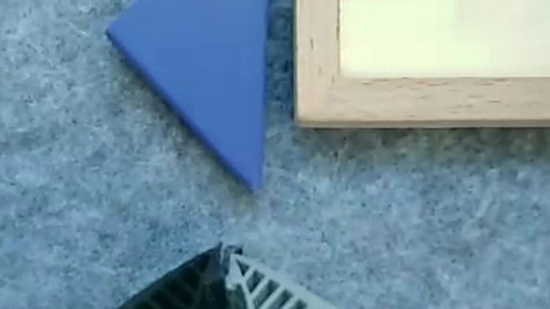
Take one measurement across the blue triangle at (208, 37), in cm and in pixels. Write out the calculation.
Physical size ≈ 3.3 cm
Edge pixels: (108, 34), (266, 39)
Apparent size = sqrt((266 - 108)^2 + (39 - 34)^2) = 158 px
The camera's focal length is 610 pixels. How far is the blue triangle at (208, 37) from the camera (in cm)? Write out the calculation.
Distance = focal length * physical size / apparent size = 610 * 3.3 / 158 = 12.7 cm
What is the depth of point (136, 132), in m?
0.135
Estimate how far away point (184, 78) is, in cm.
12.6
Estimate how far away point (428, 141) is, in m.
0.136
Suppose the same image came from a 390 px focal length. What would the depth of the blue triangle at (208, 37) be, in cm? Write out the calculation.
Distance = focal length * physical size / apparent size = 390 * 3.3 / 158 = 8.1 cm
